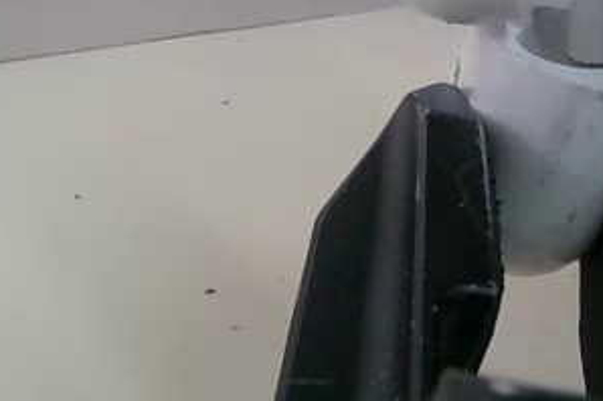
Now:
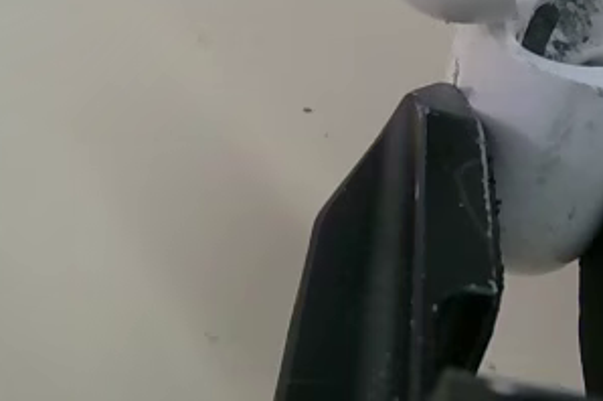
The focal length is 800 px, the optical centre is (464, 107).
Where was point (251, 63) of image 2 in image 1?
[145, 228]
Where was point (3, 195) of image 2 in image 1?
out of view
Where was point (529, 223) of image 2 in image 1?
on the gripper
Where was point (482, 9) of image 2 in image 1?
on the gripper
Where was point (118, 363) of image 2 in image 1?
out of view
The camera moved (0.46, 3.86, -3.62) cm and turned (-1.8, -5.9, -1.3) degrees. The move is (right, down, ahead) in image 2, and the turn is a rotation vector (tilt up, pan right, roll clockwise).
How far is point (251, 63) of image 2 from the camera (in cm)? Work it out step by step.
Match in image 1: (145, 228)
Lens distortion: small
With the camera's turn undone = (145, 228) rotated by (1.8, 5.9, 1.3) degrees = (236, 193)
Shift in y = 193 - 63 = 130 px
Pixels from centre = 193 - 107 = 86 px
Depth = (focal length * move down - pixels from centre * move ahead) / shift = (800 * 3.86 - 86 * (-3.62)) / 130 = (3088 - (-311.32)) / 130 = 3399.32 / 130 = 26.1 cm
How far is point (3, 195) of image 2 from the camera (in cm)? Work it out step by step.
Match in image 1: out of view, so can't triangulate
Depth by eye ≈ 18.9 cm
